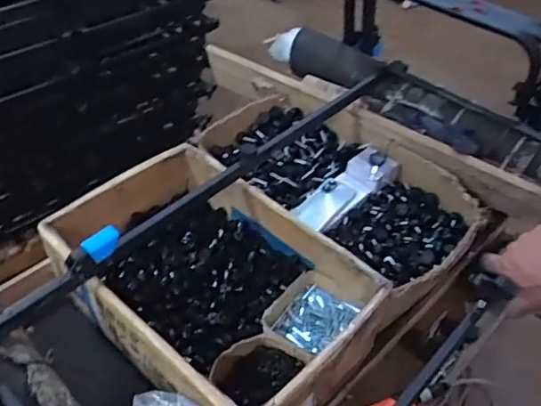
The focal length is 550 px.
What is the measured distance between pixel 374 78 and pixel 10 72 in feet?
3.256

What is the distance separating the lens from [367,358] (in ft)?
3.289

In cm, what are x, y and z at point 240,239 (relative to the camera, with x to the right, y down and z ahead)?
(-5.8, 7.2, 108.2)

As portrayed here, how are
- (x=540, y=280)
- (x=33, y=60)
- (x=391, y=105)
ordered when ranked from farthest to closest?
(x=33, y=60)
(x=391, y=105)
(x=540, y=280)

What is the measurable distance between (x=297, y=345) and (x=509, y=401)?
0.490m

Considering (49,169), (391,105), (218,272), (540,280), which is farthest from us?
(49,169)

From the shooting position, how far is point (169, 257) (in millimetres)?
1060

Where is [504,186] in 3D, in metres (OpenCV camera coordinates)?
(0.474, -0.033, 1.119)

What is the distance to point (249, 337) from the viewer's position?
3.040 ft

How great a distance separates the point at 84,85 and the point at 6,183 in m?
0.483

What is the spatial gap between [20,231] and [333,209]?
123.8cm

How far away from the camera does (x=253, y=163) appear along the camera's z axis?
1.034 m

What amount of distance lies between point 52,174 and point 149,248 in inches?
39.08

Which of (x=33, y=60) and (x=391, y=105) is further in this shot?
(x=33, y=60)

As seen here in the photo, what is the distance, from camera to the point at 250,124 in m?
1.317

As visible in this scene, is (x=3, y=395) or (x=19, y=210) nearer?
(x=3, y=395)

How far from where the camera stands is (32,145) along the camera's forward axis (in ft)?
5.756

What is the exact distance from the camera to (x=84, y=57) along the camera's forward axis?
1668 mm

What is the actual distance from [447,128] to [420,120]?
5.8 centimetres

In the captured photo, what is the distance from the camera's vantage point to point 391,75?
1.258 m

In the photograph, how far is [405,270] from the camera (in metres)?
1.069

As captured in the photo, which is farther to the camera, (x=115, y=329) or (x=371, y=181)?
(x=371, y=181)

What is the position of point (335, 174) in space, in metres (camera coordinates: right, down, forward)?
(0.146, -0.063, 1.236)
